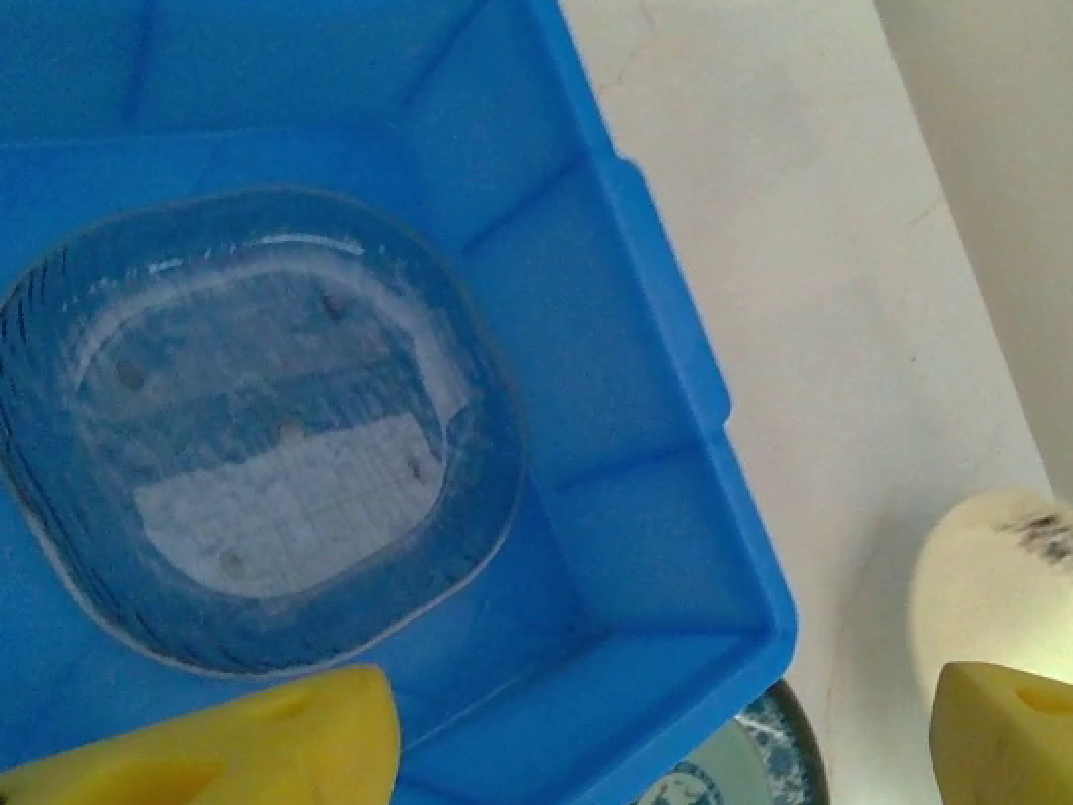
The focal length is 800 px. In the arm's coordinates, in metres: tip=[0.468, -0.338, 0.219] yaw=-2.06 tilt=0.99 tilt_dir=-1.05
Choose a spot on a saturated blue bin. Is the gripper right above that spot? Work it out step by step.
Saturated blue bin: at (386, 65)
Spot straight below the gripper: (260, 697)
Error right in the image ≈ -0.001 m
Error up in the image ≈ 0.199 m
Image right, in the arm's axes = (cos(yaw), sin(yaw)) = (cos(-2.06), sin(-2.06)) = (-0.470, -0.883)
Image up, in the arm's axes = (-sin(yaw), cos(yaw)) = (0.883, -0.470)
Move = error right × image right + error up × image up = -0.001 × (-0.470, -0.883) + 0.199 × (0.883, -0.470) = (0.176, -0.093) m
New position = tip + move = (0.468, -0.338) + (0.176, -0.093) = (0.644, -0.431) m
Distance to move = √(0.176² + (-0.093)²) = 0.199 m
Lined up (within 0.02 m)? 0.199 ≥ 0.02, so no
